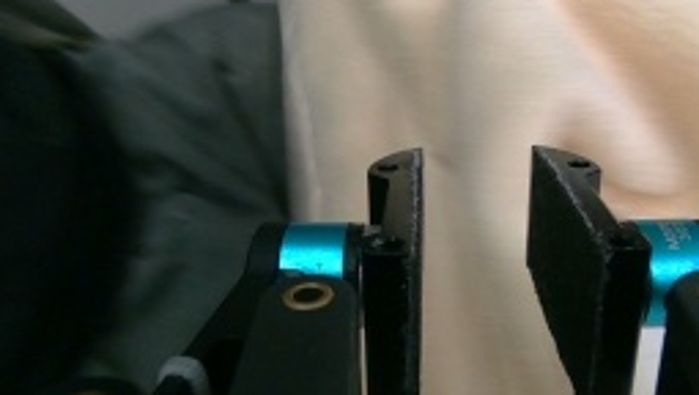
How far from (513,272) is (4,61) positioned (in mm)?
249

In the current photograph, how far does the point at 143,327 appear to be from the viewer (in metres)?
0.274

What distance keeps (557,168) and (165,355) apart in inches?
8.38

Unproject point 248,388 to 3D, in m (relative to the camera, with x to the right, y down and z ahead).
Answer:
(-0.009, 0.017, 0.056)

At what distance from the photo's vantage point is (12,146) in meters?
0.256

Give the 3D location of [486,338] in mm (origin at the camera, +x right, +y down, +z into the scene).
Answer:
(42, 43, 179)

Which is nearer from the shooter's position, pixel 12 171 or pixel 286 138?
pixel 12 171

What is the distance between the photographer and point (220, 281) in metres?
0.287

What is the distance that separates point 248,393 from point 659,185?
7.37 inches

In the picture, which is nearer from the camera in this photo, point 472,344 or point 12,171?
point 472,344

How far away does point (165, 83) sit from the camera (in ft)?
1.109

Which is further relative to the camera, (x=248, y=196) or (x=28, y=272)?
(x=248, y=196)

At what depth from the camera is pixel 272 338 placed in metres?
0.063

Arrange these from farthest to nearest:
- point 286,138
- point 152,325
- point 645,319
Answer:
point 286,138 → point 152,325 → point 645,319

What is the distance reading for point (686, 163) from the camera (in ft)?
0.651

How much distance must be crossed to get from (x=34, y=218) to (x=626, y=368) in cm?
23.6

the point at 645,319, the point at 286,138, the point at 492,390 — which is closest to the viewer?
the point at 645,319

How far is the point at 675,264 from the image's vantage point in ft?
0.237

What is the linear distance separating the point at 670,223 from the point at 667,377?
0.022m

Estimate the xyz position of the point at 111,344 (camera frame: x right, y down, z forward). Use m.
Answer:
(-0.101, 0.063, 0.270)

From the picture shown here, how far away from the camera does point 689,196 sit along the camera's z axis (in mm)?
198

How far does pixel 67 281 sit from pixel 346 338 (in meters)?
0.227

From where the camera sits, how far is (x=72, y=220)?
266mm
